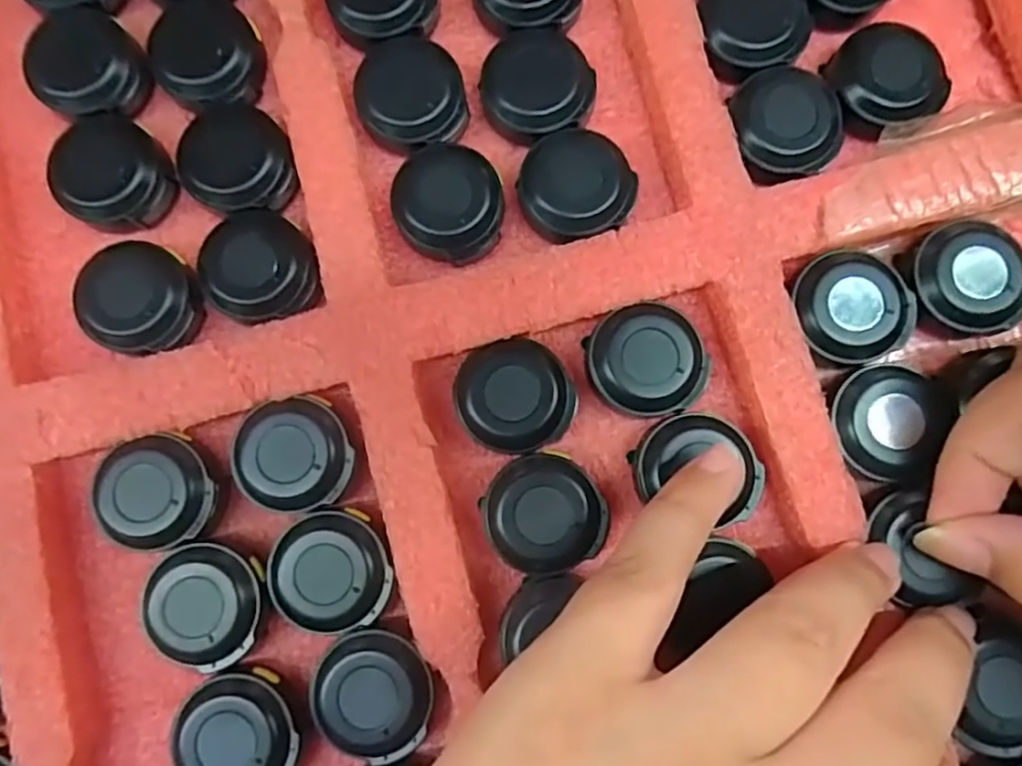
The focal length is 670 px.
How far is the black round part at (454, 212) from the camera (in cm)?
18.0
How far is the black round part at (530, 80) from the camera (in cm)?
18.4
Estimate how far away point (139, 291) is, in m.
0.171
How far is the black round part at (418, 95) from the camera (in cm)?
18.4
